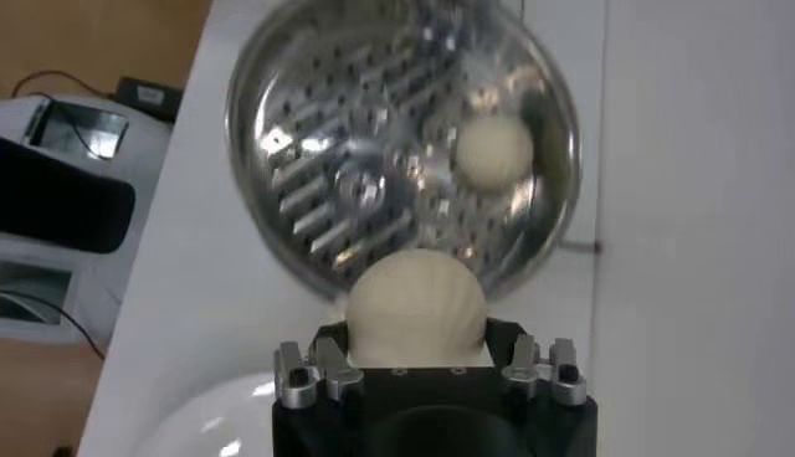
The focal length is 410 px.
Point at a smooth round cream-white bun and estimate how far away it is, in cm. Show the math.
Position in the image: (495, 142)
Opposite edges: (457, 160), (532, 145)
Apparent span = √((532 - 457)² + (160 - 145)²) = 76 px
Actual span ≈ 6.8 cm
Distance from the camera = focal length × actual span / apparent span = 410 × 6.8 / 76 = 36.7 cm
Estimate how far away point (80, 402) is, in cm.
103.9
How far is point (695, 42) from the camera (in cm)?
48.5
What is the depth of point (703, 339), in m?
0.397
